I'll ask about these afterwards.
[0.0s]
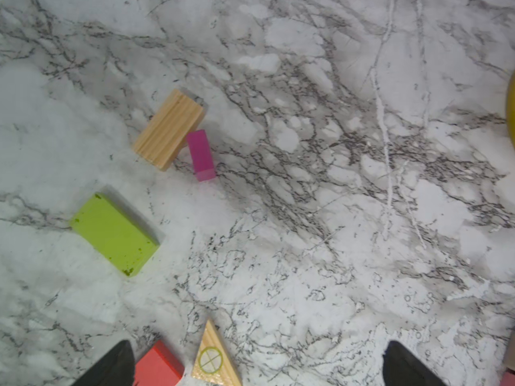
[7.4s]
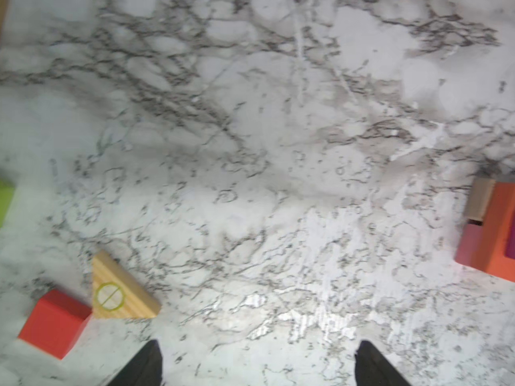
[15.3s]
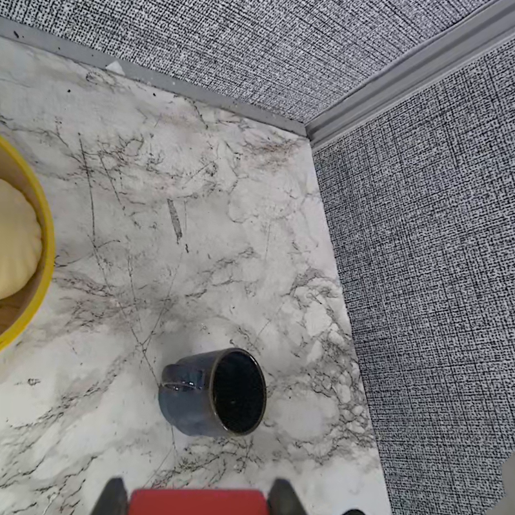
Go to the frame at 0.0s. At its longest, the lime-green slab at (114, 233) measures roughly 6.2 centimeters.
